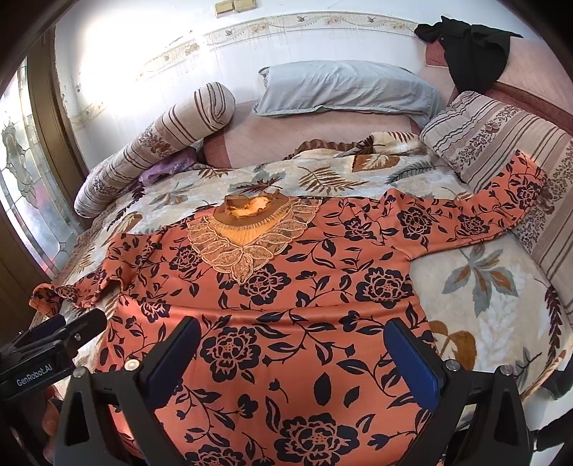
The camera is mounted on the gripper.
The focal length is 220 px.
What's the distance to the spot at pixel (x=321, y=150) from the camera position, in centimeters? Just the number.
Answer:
60.8
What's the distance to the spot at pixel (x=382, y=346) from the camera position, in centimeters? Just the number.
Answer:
21.1
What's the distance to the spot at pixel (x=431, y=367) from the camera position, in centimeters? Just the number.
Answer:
6.2
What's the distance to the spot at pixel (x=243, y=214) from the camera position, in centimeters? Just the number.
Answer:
44.2
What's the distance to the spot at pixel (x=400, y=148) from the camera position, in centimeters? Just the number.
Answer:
57.1
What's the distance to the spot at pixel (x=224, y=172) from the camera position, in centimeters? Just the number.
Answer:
64.4
